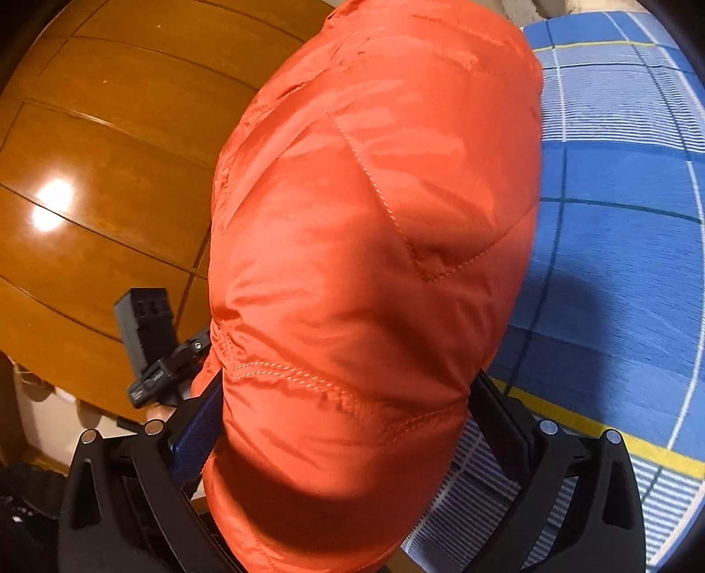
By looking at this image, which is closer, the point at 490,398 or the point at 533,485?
the point at 533,485

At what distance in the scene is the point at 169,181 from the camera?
79.7cm

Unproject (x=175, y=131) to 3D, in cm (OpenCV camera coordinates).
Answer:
(-68.6, -63.4, 74.3)

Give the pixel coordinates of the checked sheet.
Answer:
[617,243]

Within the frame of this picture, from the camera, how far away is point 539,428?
2.43 inches

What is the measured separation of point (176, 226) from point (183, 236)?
5.2 cm

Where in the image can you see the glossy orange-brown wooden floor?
(110, 154)

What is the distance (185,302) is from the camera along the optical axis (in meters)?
0.928

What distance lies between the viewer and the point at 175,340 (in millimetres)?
281

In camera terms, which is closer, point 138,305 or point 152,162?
point 138,305

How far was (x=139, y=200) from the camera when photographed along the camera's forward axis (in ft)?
2.459

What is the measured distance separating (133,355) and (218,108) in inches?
41.19

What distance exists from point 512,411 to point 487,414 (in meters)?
0.012

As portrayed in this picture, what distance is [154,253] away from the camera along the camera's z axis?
833mm

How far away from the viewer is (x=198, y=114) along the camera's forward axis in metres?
0.770

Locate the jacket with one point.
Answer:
(375, 221)

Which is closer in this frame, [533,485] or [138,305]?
[533,485]

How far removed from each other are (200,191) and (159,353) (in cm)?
86.7

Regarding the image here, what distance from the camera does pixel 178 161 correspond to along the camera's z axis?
79.2 cm

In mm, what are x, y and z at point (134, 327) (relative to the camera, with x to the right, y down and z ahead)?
(-229, 34, 217)
